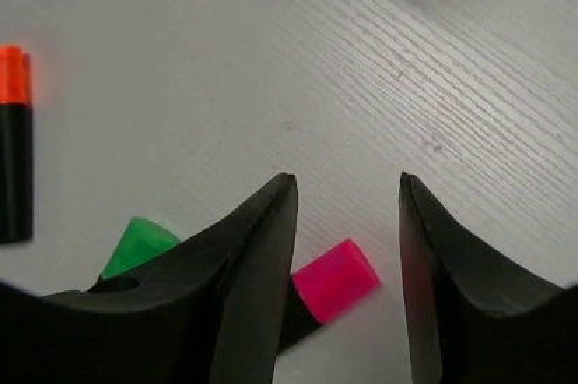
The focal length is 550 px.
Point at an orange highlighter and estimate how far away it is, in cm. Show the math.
Location: (4, 144)
Edge pixels: (1, 46), (5, 243)
Size in the image = √((5 − 1)² + (243 − 46)²) = 197 px
Real size ≈ 10.4 cm
Depth = focal length × real size / size in the image = 550 × 10.4 / 197 = 29.0 cm
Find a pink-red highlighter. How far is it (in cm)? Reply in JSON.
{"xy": [331, 280], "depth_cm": 24.6}
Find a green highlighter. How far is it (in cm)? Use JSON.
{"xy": [139, 246], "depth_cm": 26.2}
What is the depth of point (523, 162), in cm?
25.7
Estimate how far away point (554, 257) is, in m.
0.249
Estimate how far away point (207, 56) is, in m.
0.288
